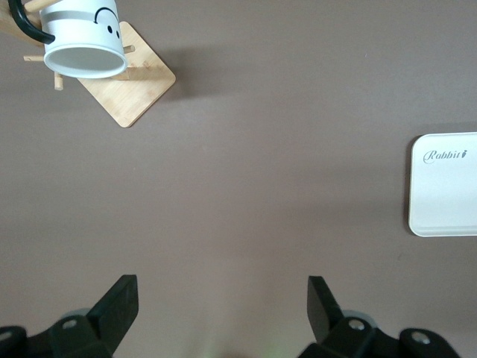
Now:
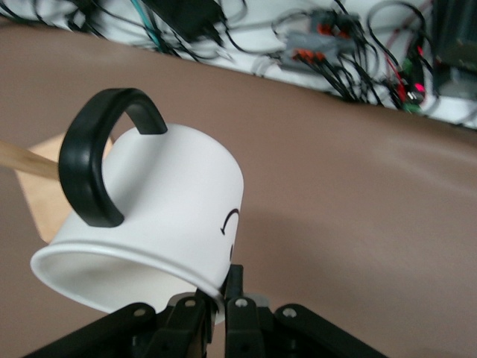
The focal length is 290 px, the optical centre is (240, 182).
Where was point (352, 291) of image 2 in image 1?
[360, 97]
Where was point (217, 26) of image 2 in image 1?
out of view
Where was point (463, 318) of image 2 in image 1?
[453, 93]
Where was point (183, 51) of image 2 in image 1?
out of view
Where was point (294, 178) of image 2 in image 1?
[294, 19]
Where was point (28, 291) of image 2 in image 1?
[126, 163]
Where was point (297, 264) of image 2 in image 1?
[312, 89]
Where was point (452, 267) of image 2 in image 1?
[442, 55]
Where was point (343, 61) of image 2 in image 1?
out of view
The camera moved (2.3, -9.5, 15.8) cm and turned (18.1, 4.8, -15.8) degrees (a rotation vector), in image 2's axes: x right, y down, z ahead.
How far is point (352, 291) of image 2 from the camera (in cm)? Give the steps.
Same point in image 1: (360, 97)
Lens distortion: small
Without the rotation = (360, 97) rotated by (-18.1, -4.8, 15.8) degrees = (335, 221)
Parallax in y = 221 - 291 = -70 px
Pixels from centre = 221 - 182 = 39 px
Depth = (focal length * move down - pixels from centre * move ahead) / parallax = (290 * (-9.5) - 39 * 15.8) / (-70) = (-2755 - 616.2) / (-70) = -3371.2 / (-70) = 48.2 cm
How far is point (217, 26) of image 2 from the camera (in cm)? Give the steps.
Same point in image 1: out of view, so can't triangulate
Depth by eye: about 54.6 cm
